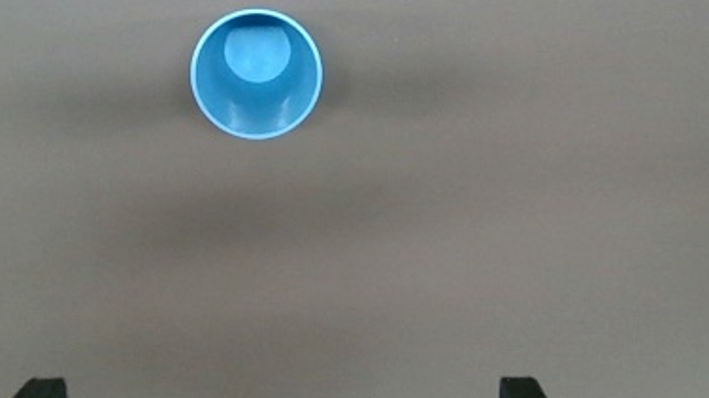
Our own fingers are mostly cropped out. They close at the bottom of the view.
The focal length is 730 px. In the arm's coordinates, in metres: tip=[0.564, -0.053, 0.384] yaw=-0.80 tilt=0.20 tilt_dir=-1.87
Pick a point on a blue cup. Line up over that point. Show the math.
Blue cup: pixel (257, 63)
Where the gripper would land: (266, 67)
Offset right in the picture ≈ -0.006 m
Offset up in the picture ≈ 0.003 m
Picture right, in the arm's axes = (cos(yaw), sin(yaw)) = (cos(-0.80), sin(-0.80)) = (0.697, -0.717)
Picture up, in the arm's axes = (-sin(yaw), cos(yaw)) = (0.717, 0.697)
Move = offset right · picture right + offset up · picture up = -0.006 · (0.697, -0.717) + 0.003 · (0.717, 0.697) = (-0.002, 0.006) m
New position = tip + move = (0.564, -0.053) + (-0.002, 0.006) = (0.562, -0.047) m
Length of the move = √((-0.002)² + 0.006²) = 0.006 m
Lined up to begin with (within 0.02 m)? 0.006 < 0.02, so yes
